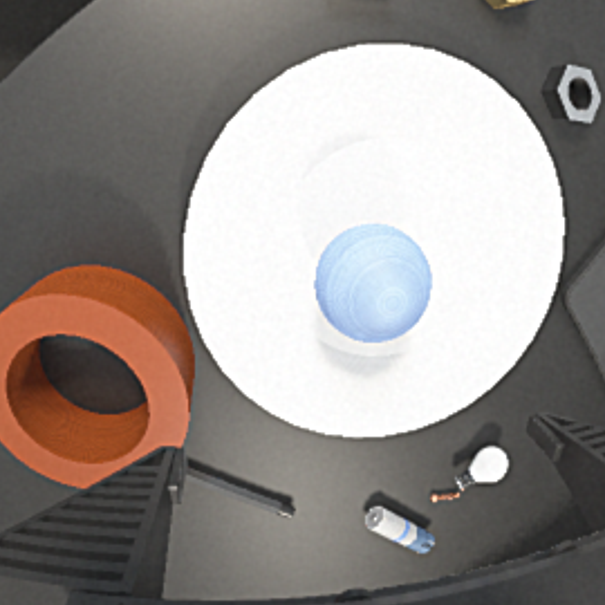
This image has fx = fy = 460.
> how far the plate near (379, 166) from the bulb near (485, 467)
8 inches.
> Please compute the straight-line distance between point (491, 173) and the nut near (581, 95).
3 inches.
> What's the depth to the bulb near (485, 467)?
11 inches.
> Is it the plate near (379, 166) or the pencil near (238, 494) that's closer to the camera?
The plate.
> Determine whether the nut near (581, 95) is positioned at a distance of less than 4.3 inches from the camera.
Nope.
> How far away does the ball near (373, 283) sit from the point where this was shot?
7 inches.
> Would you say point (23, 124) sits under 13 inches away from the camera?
Yep.
